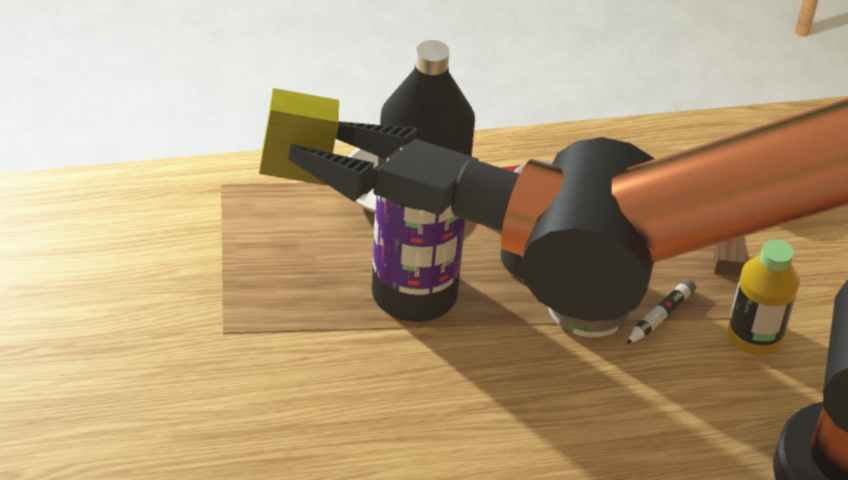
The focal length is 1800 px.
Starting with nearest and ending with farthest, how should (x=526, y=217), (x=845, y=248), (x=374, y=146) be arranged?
(x=526, y=217)
(x=374, y=146)
(x=845, y=248)

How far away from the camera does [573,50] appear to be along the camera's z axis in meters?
3.268

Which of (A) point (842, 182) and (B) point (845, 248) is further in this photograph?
(B) point (845, 248)

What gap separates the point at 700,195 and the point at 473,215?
0.650ft

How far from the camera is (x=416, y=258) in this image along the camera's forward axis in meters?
1.734

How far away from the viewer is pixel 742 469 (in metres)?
1.691

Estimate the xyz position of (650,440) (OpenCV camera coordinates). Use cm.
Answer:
(21.4, 19.0, 170.9)

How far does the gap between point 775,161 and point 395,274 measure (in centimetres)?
47.9

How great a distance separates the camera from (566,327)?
70.49 inches

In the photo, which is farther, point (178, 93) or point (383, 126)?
point (178, 93)

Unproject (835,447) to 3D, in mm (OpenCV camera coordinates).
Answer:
(369, 186, 1616)

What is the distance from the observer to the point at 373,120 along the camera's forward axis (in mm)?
3102

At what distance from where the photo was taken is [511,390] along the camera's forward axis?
1.743m

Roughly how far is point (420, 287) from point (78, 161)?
53.66 inches

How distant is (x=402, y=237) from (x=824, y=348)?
444 mm

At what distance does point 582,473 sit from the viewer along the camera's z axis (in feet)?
5.501

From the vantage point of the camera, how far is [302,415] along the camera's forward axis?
67.21 inches
